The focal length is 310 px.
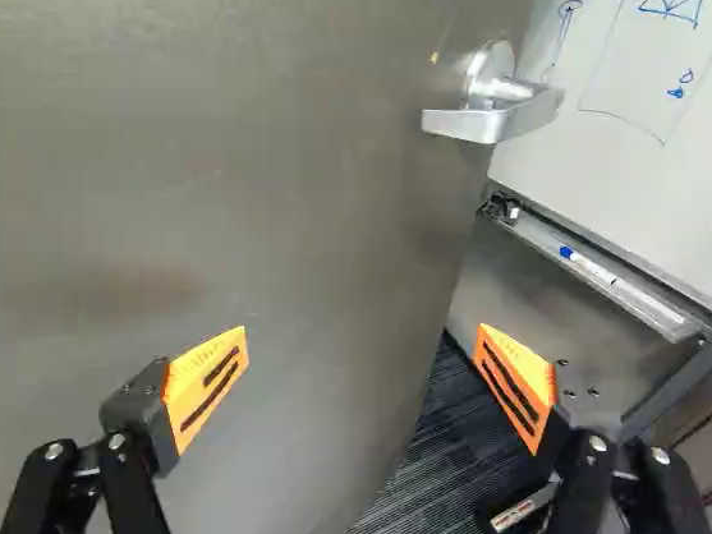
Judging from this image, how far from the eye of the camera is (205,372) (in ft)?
0.465

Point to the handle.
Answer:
[491, 105]

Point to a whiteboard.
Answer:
(651,87)

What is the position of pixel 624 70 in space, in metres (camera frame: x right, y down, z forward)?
(0.465, -0.340, 0.510)

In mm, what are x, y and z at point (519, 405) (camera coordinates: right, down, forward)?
(74, 63, 137)

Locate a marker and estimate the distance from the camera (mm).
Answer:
[612, 280], 591 mm

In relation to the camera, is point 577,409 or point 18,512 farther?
point 577,409

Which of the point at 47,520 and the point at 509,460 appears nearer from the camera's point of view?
the point at 47,520

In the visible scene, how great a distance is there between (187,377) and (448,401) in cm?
112.8

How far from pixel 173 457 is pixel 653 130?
74.1 cm

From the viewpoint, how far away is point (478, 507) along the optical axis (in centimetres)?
83.8

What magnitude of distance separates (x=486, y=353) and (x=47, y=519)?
18.4cm

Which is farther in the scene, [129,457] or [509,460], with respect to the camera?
[509,460]

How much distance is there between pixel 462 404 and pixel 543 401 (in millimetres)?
1101

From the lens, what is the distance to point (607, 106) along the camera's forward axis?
0.546 meters

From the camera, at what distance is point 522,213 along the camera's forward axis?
30.54 inches

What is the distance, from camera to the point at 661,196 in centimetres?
50.0

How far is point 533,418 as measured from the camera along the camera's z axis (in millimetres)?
126

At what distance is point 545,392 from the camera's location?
123 millimetres

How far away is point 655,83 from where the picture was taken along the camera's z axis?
47.5 cm
